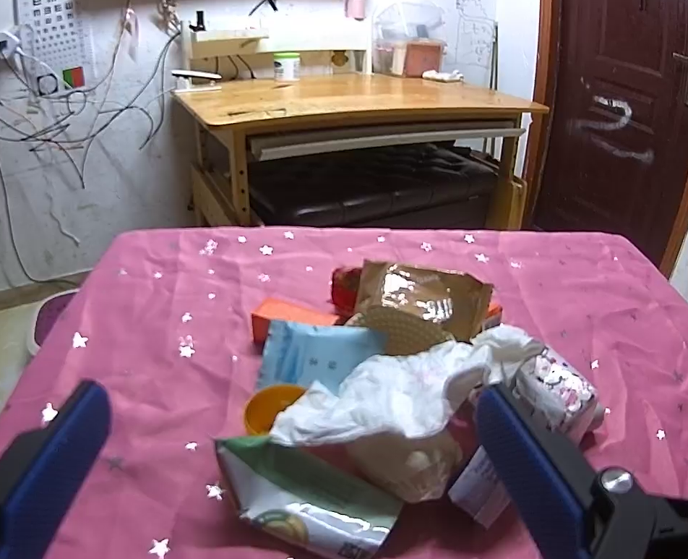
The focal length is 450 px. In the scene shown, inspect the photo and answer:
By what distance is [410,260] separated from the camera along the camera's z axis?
403mm

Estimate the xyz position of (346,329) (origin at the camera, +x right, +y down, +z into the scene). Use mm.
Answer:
(2, 30, 267)

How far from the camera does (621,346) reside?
0.308m

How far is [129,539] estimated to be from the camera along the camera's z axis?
16.6 cm

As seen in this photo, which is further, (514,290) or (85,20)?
(85,20)

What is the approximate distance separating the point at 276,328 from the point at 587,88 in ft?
6.525

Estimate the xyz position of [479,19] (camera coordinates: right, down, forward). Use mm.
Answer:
(700, -1253, 1848)

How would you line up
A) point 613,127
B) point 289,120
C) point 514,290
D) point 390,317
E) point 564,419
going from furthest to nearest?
point 613,127, point 289,120, point 514,290, point 390,317, point 564,419

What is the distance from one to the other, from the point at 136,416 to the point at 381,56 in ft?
5.710

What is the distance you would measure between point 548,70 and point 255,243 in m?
1.927

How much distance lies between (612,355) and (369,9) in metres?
1.694

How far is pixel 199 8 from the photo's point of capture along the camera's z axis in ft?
4.210

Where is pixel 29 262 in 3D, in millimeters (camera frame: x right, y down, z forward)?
(-1207, -61, 1412)

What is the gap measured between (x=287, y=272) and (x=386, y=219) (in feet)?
3.145

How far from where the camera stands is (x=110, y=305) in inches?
12.62

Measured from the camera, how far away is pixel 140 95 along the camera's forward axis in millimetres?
1332

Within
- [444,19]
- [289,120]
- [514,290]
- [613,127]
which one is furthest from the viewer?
[444,19]

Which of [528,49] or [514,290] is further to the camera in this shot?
[528,49]

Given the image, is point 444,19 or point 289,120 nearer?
point 289,120

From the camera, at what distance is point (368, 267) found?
0.948 feet

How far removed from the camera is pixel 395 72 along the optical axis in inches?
64.53

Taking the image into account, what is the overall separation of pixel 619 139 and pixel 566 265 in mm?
1627

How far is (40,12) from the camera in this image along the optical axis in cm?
101.3
